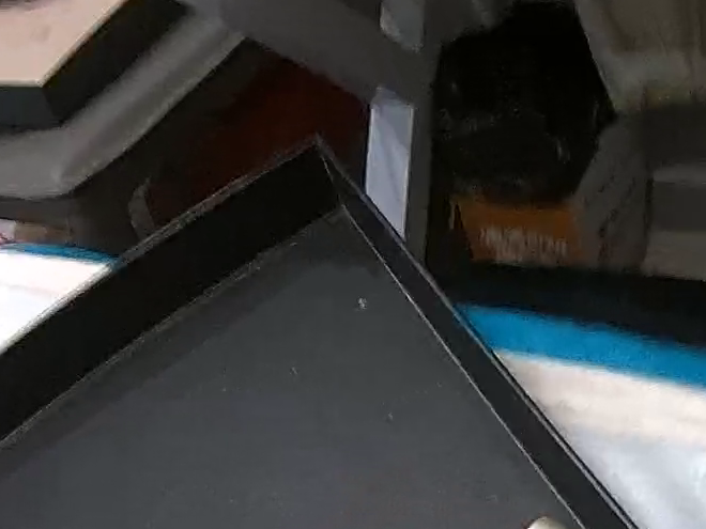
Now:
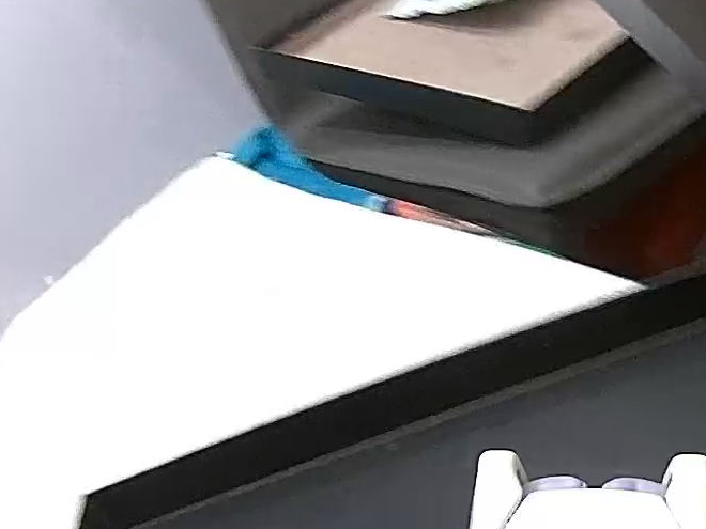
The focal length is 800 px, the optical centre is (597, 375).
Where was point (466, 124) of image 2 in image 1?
out of view
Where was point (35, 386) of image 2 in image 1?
out of view
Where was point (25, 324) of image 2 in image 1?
out of view
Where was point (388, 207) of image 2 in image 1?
out of view
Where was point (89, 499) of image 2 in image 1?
out of view
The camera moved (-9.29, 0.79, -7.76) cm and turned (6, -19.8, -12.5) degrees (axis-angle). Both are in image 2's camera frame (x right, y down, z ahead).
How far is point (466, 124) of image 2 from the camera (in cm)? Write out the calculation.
Same point in image 1: out of view, so can't triangulate
Estimated depth ≈ 59.1 cm
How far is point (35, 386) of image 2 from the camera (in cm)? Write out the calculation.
Same point in image 1: out of view, so can't triangulate
Estimated depth ≈ 51.7 cm
